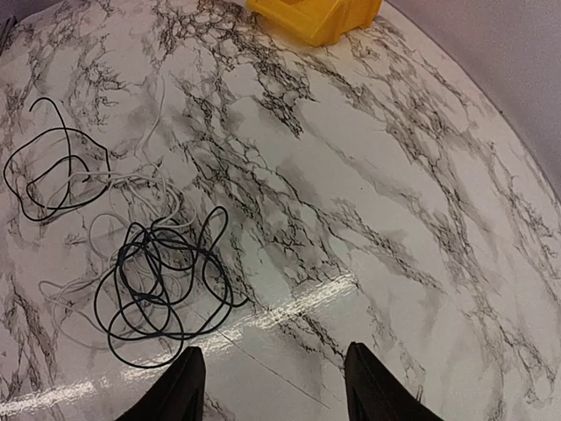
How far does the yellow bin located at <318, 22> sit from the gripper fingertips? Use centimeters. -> 34.9
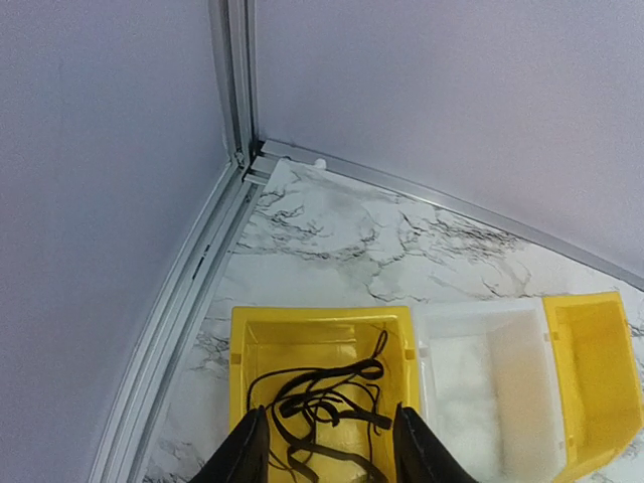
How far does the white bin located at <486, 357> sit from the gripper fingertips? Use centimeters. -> 25.5
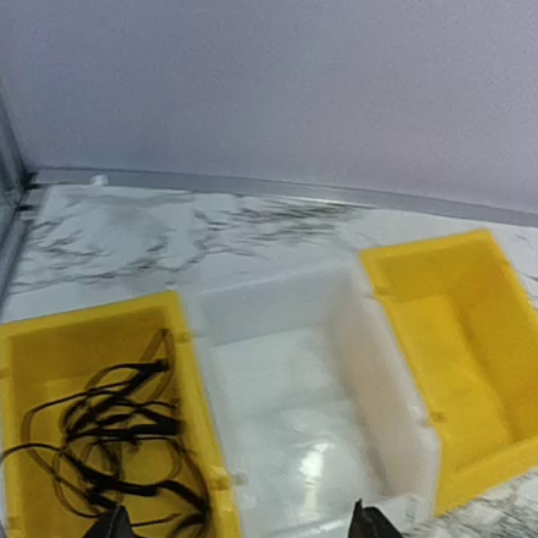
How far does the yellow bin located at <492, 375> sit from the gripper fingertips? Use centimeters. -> 33.1
